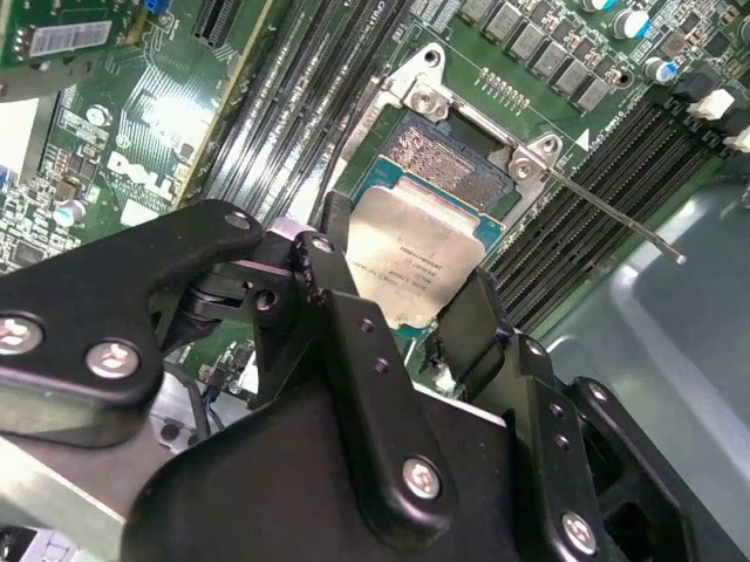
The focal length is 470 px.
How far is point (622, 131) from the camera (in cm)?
17.2
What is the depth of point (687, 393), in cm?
15.4
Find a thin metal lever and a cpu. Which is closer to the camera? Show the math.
Thin metal lever: pixel (609, 211), depth ≈ 18.3 cm
Cpu: pixel (413, 261), depth ≈ 14.4 cm
Compare the depths: 14.4 < 18.3
Answer: cpu
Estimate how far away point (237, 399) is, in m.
0.267
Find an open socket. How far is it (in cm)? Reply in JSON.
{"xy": [451, 158], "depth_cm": 17.8}
